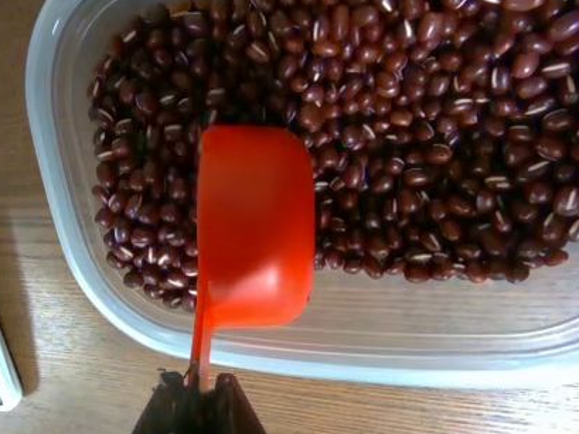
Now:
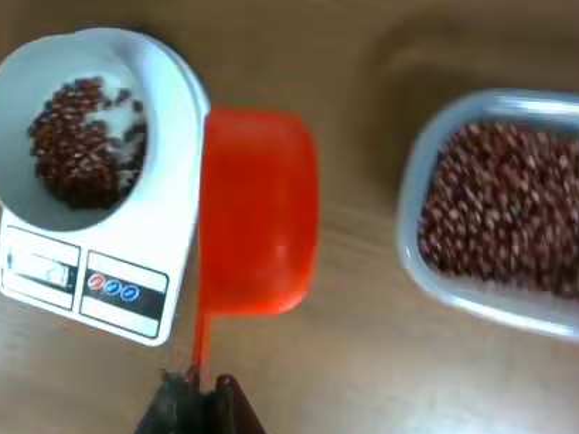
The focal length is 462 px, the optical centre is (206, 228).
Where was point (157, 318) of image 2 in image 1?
out of view
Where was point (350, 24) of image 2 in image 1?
out of view
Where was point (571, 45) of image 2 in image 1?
out of view
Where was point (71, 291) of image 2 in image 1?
out of view
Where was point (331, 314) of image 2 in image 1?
hidden
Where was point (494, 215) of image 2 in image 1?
hidden
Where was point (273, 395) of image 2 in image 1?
out of view
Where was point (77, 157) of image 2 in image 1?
out of view
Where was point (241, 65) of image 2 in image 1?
out of view
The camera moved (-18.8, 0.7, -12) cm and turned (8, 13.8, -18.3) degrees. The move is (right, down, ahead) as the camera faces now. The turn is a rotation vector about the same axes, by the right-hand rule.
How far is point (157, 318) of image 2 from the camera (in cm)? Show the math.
In image 1: out of view, so can't triangulate
Depth ≈ 34.9 cm
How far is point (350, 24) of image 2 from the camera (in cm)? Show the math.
In image 1: out of view, so can't triangulate
Depth ≈ 31.7 cm
